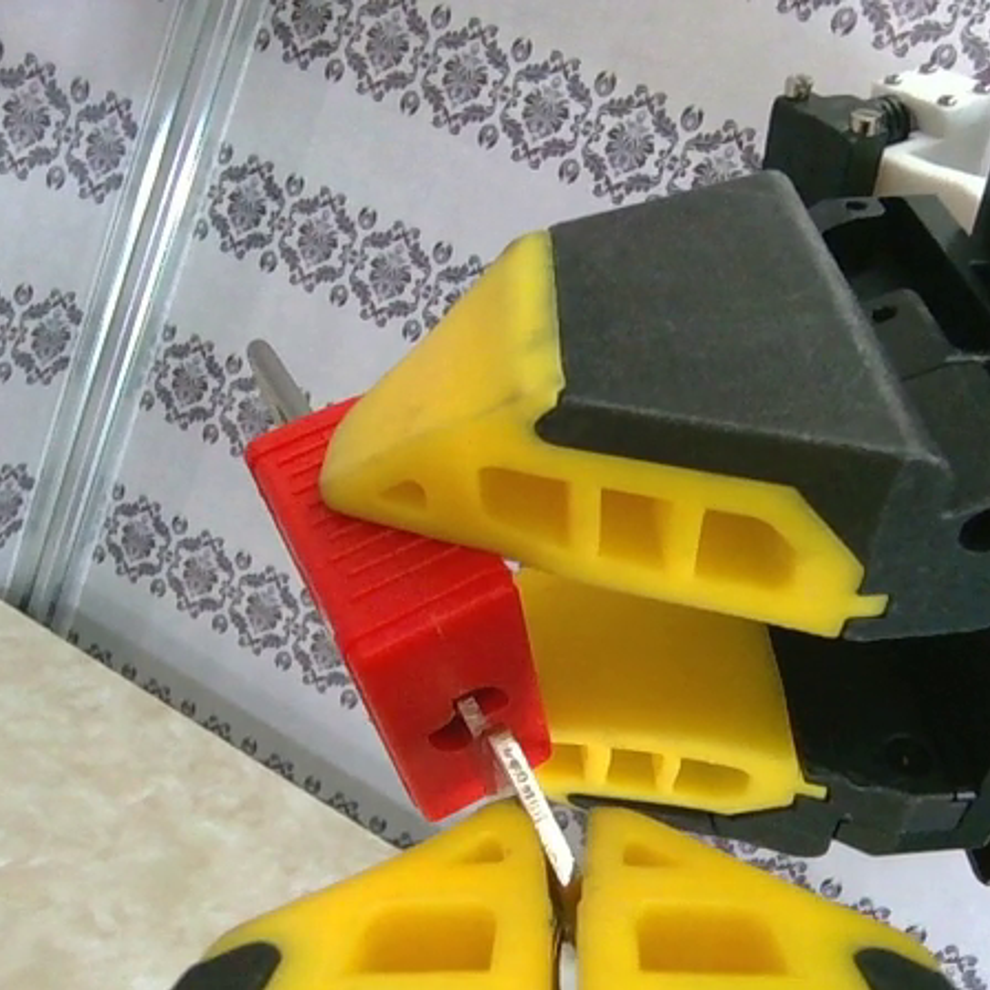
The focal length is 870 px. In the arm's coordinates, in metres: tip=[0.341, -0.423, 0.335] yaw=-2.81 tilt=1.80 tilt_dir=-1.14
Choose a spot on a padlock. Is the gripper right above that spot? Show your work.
Padlock: at (396, 593)
Spot straight below the gripper: (567, 854)
Offset right in the picture ≈ -0.029 m
Offset up in the picture ≈ 0.009 m
Picture right, in the arm's axes = (cos(yaw), sin(yaw)) = (cos(-2.81), sin(-2.81)) = (-0.946, -0.326)
Picture up, in the arm's axes = (-sin(yaw), cos(yaw)) = (0.326, -0.946)
Move = offset right · picture right + offset up · picture up = -0.029 · (-0.946, -0.326) + 0.009 · (0.326, -0.946) = (0.030, 0.001) m
New position = tip + move = (0.341, -0.423) + (0.030, 0.001) = (0.371, -0.422) m
Distance to move = √(0.030² + 0.001²) = 0.030 m
Lined up (within 0.02 m)? 0.030 ≥ 0.02, so no
